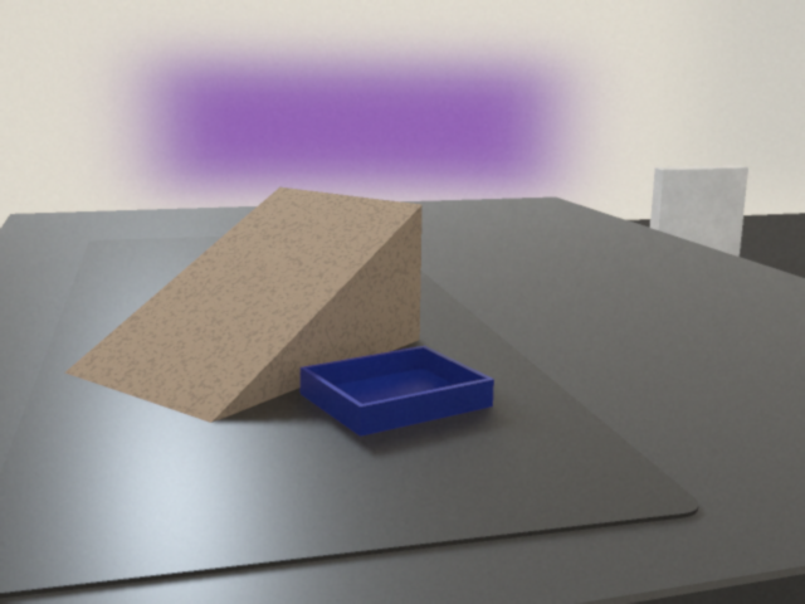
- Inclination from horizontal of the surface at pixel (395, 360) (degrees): 90°
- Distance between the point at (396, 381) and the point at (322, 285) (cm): 7 cm
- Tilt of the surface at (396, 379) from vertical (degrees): 88°
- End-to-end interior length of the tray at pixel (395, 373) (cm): 8 cm
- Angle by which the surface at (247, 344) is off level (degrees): 26°
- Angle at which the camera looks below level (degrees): 15°
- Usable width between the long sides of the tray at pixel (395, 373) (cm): 6 cm
